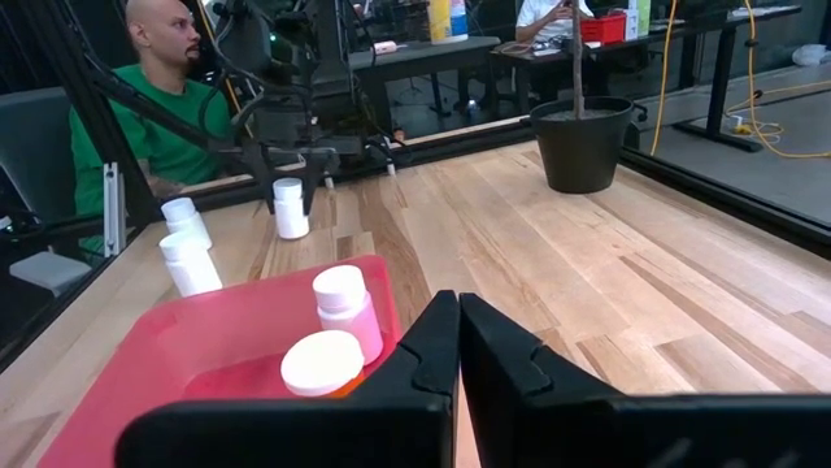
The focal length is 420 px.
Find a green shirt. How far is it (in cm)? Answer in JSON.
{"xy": [183, 163], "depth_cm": 125.1}
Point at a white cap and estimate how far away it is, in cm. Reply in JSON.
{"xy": [321, 364], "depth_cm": 23.5}
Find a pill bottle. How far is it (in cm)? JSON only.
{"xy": [344, 299], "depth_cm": 29.9}
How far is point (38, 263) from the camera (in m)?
0.730
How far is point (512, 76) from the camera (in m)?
3.464
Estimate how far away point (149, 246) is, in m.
0.631
